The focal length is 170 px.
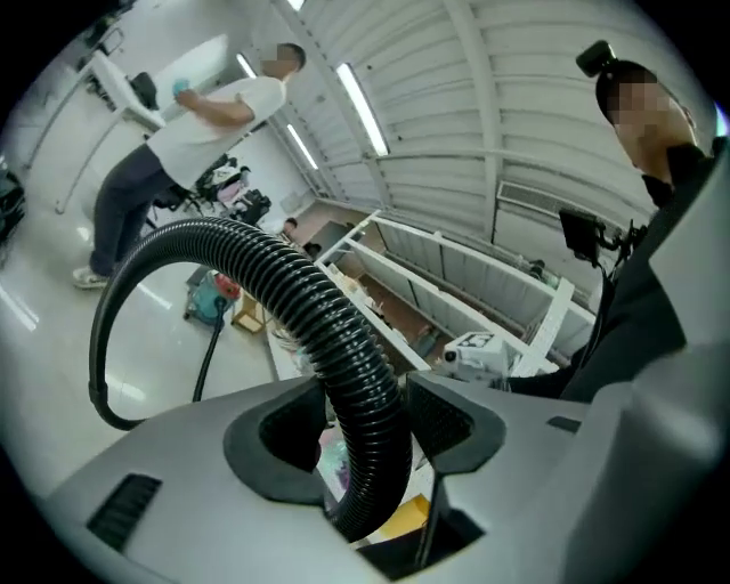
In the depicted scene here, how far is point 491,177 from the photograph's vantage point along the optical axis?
1.27 m

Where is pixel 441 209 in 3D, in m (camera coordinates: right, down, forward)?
(1.166, -1.269, 2.425)

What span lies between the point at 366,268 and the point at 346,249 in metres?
0.38

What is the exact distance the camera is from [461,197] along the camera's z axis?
1983 millimetres

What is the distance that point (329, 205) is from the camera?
192.38 inches

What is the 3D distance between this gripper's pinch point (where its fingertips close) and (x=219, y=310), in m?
1.41

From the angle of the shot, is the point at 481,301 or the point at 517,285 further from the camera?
the point at 481,301

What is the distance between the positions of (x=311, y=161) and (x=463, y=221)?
3.74 metres

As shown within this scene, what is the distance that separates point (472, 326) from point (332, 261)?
167.4 cm

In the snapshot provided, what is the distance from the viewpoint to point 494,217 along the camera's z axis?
1.57m

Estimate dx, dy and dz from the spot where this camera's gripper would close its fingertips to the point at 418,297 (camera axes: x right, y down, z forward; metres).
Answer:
(0.463, 0.006, 1.448)

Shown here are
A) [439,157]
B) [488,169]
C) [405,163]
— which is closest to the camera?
[488,169]

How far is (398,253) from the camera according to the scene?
2.29 m

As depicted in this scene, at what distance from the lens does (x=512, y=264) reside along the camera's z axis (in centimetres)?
153.9

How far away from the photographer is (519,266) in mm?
1052

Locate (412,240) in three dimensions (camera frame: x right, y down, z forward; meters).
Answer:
(0.478, -0.534, 1.751)

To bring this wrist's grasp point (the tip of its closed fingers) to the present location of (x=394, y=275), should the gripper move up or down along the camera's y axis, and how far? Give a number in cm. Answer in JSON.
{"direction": "up", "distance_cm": 19.5}

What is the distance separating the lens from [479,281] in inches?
52.91

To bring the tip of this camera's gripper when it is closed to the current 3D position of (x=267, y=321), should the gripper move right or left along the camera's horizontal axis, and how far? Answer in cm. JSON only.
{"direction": "left", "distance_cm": 108.5}

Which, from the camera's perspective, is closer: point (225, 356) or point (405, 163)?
point (225, 356)

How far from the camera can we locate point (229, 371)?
989mm

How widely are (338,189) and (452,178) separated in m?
3.57

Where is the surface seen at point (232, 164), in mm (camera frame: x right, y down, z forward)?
(-3025, -2835, 2780)

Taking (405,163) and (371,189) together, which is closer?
(405,163)

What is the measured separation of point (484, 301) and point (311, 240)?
9.059 ft

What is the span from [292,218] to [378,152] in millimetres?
1918

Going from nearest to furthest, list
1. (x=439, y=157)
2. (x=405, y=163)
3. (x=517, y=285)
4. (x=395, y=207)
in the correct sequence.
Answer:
(x=517, y=285) → (x=439, y=157) → (x=405, y=163) → (x=395, y=207)
